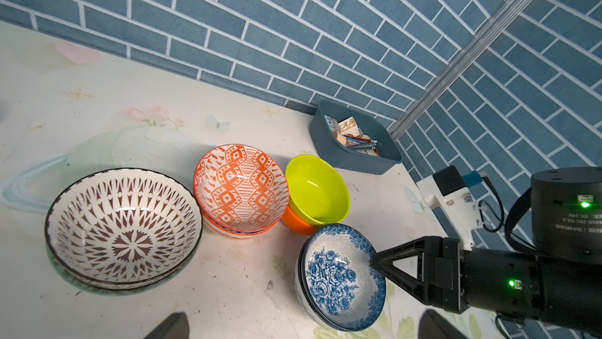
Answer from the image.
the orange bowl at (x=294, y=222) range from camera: 0.344 meters
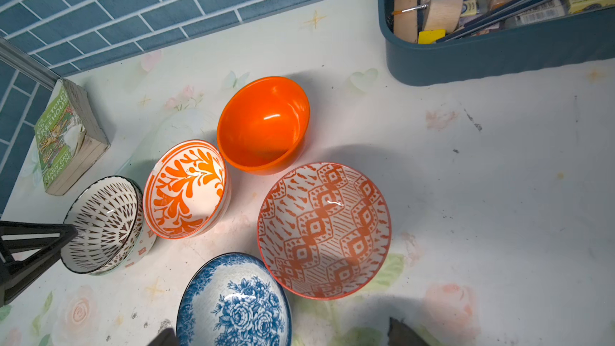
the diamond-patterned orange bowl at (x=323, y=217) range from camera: 0.262 meters
